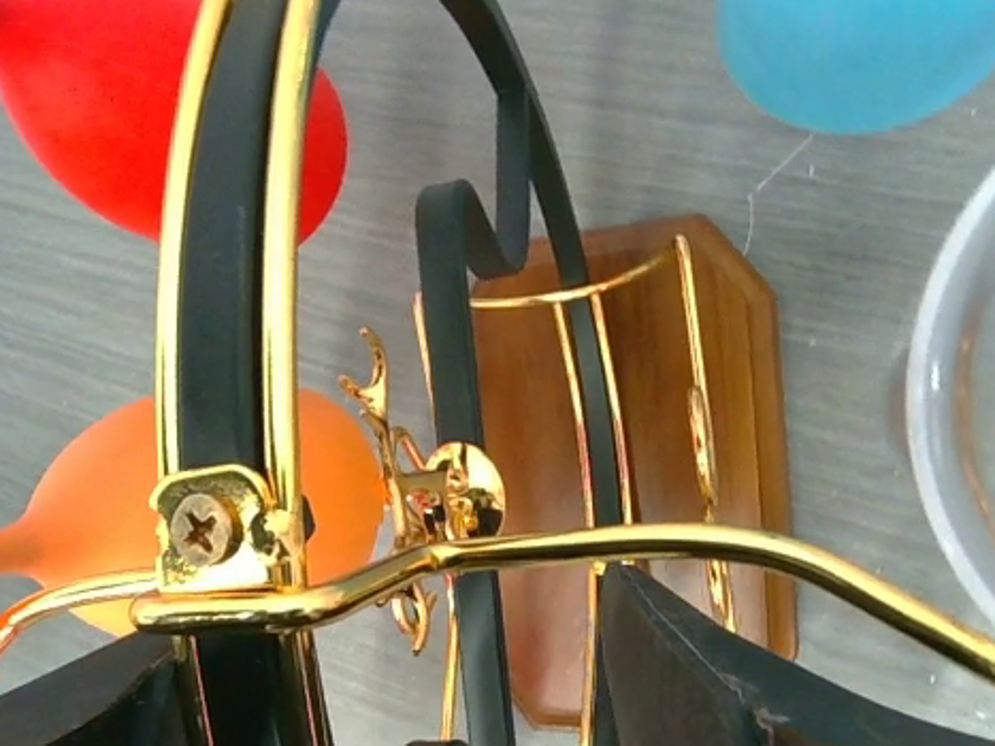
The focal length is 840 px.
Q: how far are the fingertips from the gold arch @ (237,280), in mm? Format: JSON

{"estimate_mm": 66}

